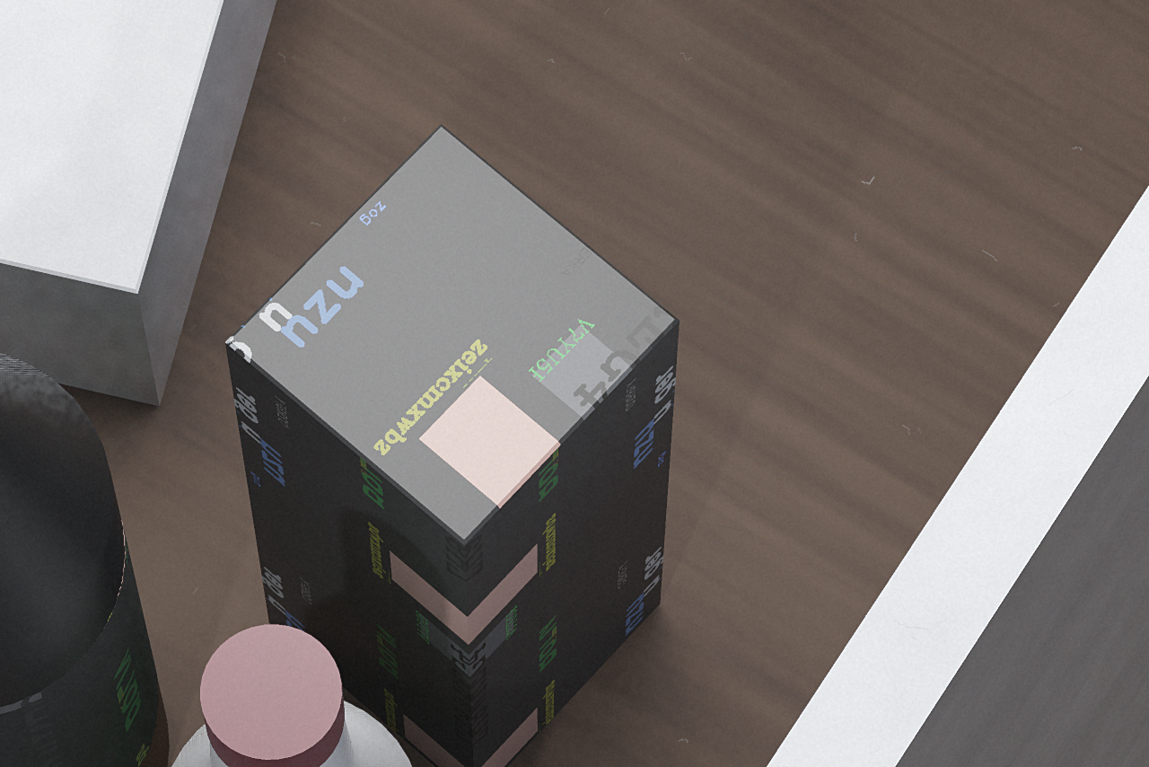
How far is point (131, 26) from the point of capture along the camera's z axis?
1.293 m

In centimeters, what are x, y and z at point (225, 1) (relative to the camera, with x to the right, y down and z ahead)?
(-9.0, -9.8, 130.1)

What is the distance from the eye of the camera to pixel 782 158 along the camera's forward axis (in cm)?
136.9

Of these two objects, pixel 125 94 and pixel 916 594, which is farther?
pixel 125 94

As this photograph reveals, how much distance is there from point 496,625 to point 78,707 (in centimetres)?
10.0

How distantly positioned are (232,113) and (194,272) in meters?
0.044

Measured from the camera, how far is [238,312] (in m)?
1.351

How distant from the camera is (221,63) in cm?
131.5

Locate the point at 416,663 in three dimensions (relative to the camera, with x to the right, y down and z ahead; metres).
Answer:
(-0.039, 0.068, 1.234)

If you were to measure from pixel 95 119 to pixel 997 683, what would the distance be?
352 mm

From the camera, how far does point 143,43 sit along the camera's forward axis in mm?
1292

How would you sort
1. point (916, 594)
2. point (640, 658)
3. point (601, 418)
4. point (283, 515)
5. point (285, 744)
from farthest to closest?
point (640, 658) → point (283, 515) → point (601, 418) → point (285, 744) → point (916, 594)

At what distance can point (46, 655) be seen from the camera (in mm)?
1138

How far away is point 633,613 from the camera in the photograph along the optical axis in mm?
1304

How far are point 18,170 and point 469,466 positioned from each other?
0.207 m

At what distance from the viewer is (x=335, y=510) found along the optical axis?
46.38 inches

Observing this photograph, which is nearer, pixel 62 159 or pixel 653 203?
pixel 62 159
